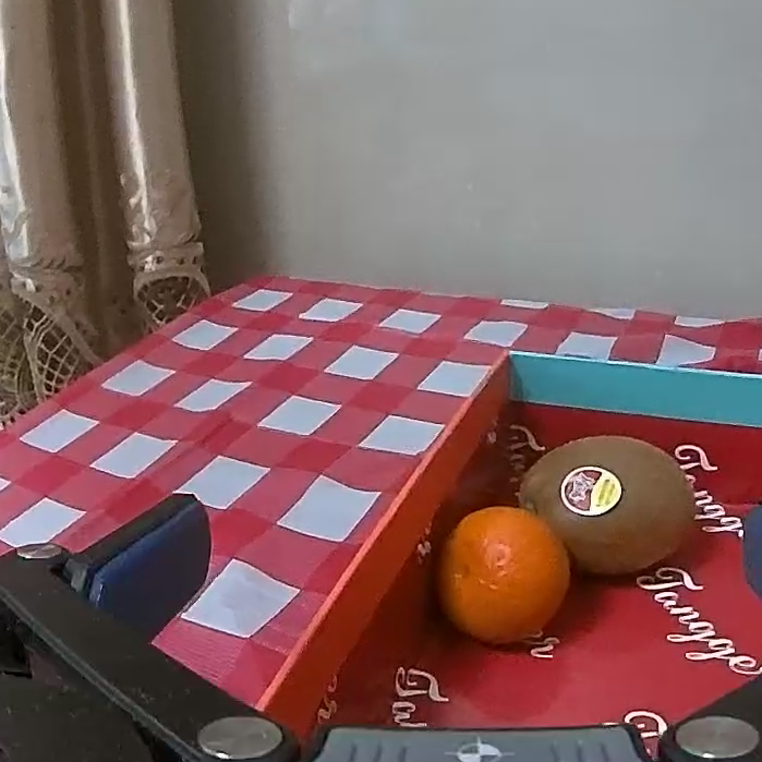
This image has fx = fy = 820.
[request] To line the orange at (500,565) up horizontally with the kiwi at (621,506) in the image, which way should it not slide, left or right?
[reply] Left.
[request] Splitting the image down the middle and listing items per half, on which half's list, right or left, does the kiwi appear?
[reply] Right.
